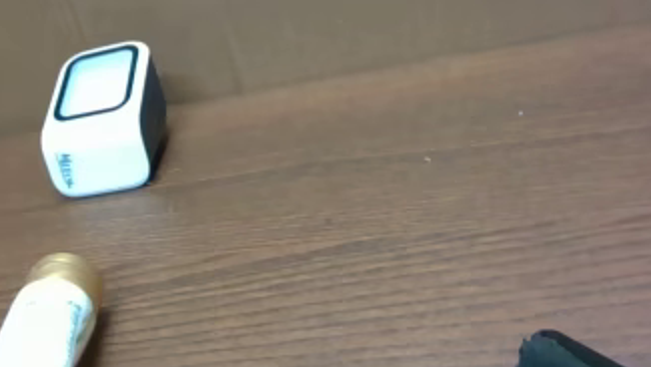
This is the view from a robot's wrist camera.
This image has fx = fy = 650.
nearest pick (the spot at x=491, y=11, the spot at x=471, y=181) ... the spot at x=471, y=181
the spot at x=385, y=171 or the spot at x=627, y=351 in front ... the spot at x=627, y=351
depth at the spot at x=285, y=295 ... 389 mm
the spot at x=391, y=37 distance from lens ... 629 mm
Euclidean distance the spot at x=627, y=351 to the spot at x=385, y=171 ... 202 mm
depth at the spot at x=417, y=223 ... 425 mm
